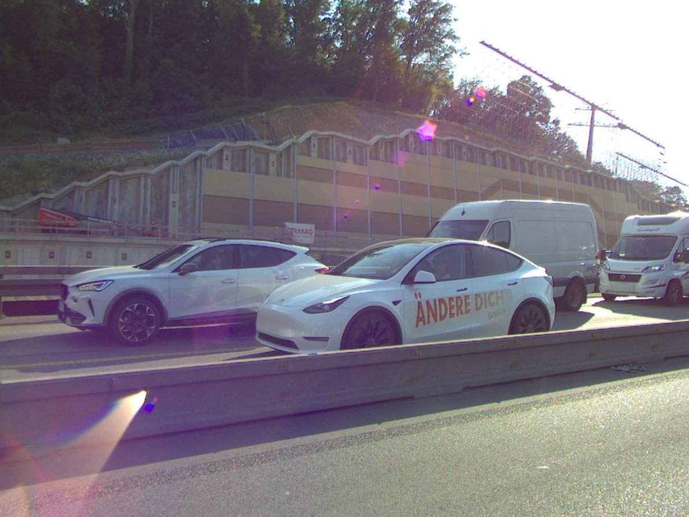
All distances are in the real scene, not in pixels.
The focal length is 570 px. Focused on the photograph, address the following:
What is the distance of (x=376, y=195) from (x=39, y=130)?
38.5 m

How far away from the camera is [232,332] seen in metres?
9.20

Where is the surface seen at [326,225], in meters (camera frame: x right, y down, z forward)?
(-1.94, -3.31, 58.42)

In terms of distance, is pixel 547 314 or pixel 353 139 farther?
pixel 353 139

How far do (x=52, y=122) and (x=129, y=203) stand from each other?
26.3m

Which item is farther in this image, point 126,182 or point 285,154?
point 285,154

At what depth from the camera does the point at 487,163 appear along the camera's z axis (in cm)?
7825

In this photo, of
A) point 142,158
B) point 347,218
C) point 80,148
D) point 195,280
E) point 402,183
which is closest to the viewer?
point 195,280

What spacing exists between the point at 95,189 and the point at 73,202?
2149mm

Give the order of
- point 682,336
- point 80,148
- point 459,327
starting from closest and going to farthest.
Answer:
1. point 459,327
2. point 682,336
3. point 80,148

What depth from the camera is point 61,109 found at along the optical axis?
216 ft

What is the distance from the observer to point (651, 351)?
27.1 feet

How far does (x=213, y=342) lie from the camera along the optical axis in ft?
27.6

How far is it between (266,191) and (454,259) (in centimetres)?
4746

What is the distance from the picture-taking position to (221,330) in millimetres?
9281

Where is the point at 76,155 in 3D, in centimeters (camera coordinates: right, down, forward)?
(-2488, -914, 5102)

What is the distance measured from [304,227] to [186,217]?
415 inches

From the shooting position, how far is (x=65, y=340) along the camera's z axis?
8014 mm

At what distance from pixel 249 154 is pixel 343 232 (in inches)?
452

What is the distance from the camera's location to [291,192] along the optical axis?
56.1 meters

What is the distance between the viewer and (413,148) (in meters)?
70.1

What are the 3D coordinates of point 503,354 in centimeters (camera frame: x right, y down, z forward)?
(179, 104, 663)

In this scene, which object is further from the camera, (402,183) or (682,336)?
(402,183)
